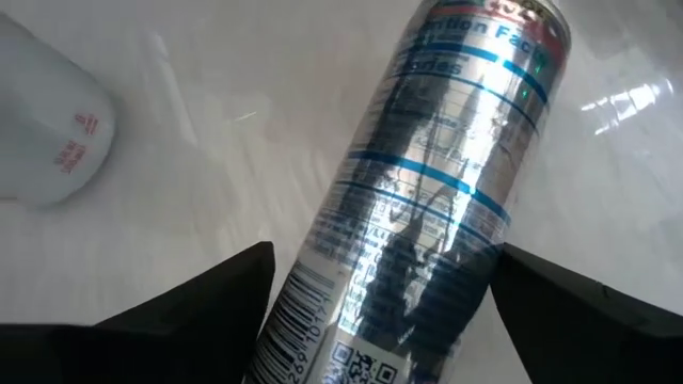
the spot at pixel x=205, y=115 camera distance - 15.8 cm.
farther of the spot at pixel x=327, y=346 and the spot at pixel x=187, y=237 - The spot at pixel x=187, y=237.
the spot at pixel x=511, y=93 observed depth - 8.8 cm.
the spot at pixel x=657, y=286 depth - 12.2 cm.
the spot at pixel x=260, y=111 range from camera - 15.5 cm.
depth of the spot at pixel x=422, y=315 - 7.7 cm.
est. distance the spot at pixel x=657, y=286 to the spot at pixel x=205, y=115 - 19.2 cm.
